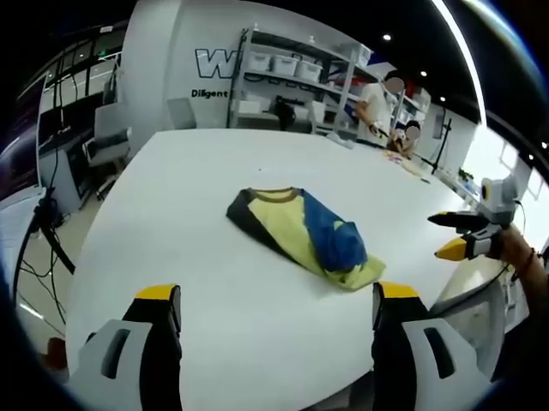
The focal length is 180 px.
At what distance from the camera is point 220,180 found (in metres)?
0.496

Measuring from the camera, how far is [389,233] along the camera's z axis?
432 millimetres

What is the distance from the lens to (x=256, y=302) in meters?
0.237

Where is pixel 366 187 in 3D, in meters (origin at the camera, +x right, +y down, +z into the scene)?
(0.347, -0.072, 0.652)

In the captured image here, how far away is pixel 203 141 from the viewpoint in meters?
0.756

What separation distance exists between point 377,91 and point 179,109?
6.589 feet

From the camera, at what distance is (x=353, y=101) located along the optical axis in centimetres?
289.7

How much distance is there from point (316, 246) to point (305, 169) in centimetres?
41.4

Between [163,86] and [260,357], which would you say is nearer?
[260,357]

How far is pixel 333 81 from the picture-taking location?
235.3 centimetres

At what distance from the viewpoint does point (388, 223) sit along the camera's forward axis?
18.56 inches

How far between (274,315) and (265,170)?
0.461m

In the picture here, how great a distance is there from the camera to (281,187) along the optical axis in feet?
1.714

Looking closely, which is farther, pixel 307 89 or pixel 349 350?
pixel 307 89

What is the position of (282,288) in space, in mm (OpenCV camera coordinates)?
(7, 131, 264)

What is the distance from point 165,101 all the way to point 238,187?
2.253m

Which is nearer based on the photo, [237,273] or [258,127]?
[237,273]
